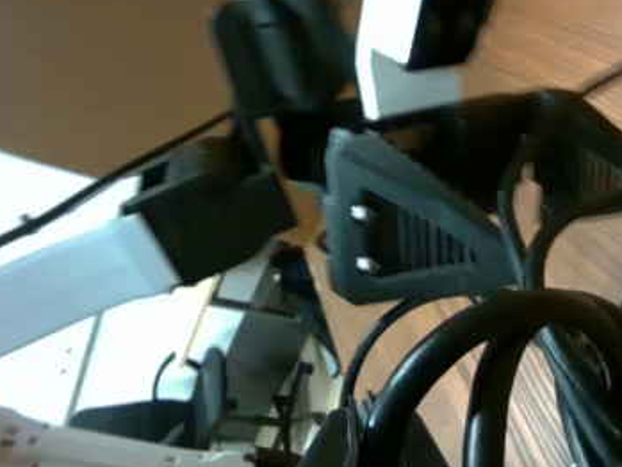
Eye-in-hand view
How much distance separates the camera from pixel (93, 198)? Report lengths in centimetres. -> About 32.4 centimetres.
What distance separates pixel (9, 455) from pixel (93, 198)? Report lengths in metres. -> About 0.176 metres.
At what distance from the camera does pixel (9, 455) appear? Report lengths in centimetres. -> About 37.6 centimetres.
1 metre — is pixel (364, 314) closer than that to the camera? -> Yes.
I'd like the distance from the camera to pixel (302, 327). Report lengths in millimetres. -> About 2628 millimetres.
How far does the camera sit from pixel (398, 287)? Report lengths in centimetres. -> About 21.2 centimetres.
